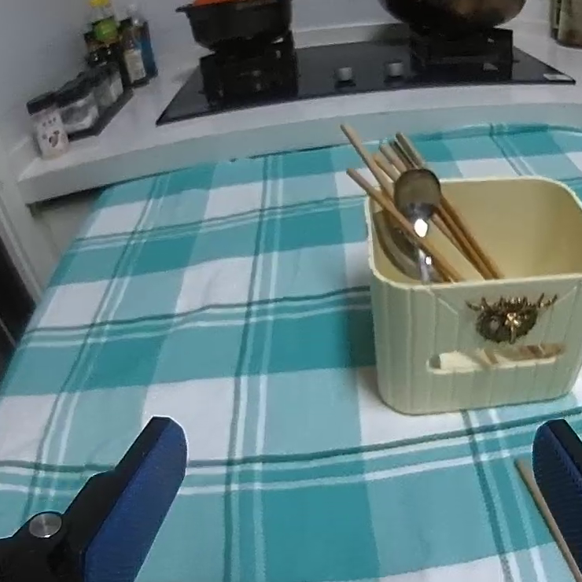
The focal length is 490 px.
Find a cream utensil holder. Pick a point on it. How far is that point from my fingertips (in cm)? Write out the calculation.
Where the fingertips would meet: at (355, 419), depth ≈ 13.1 cm
Cream utensil holder: at (476, 341), depth ≈ 29.9 cm
Ahead = object depth - fingertip depth = 29.9 - 13.1 = 16.8 cm
Right of the fingertips ≈ 7.6 cm
Down from the fingertips ≈ -0.4 cm
Total distance = √(ahead² + right² + down²) = √(16.8² + 7.6² + (-0.4)²) = 18.4 cm
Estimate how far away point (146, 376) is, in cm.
39.5
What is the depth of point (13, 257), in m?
0.67
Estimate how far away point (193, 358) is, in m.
0.41
